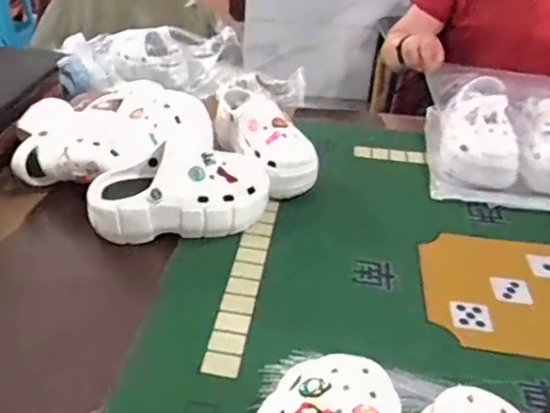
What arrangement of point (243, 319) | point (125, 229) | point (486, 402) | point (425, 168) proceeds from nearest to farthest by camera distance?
point (486, 402) < point (243, 319) < point (125, 229) < point (425, 168)

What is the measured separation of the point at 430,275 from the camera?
2.459ft

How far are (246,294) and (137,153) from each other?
269 millimetres

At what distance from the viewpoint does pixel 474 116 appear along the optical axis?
36.86 inches

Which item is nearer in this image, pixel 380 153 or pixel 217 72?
pixel 380 153

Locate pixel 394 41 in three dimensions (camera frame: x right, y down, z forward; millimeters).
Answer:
(284, -395, 1353)

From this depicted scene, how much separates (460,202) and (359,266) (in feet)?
0.77

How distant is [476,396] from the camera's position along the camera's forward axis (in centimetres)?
48.7

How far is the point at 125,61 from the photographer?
53.41 inches

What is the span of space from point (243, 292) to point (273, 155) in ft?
0.81

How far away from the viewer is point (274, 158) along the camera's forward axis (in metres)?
0.86

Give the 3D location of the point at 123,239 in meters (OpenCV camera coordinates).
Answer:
(-0.203, 0.043, 0.751)

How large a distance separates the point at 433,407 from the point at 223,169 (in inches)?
16.32

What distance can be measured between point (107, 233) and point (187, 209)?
0.368 feet

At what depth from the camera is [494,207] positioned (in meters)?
0.88

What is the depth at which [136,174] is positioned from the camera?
0.77 metres

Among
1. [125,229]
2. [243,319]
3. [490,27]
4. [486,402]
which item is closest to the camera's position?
[486,402]

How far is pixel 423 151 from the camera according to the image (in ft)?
3.33

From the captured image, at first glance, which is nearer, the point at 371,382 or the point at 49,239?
the point at 371,382

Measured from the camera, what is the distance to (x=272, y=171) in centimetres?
84.8

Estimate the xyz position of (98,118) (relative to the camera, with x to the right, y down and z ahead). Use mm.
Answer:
(-275, -138, 861)

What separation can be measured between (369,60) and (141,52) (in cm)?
149.0

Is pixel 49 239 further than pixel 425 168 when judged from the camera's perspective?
No
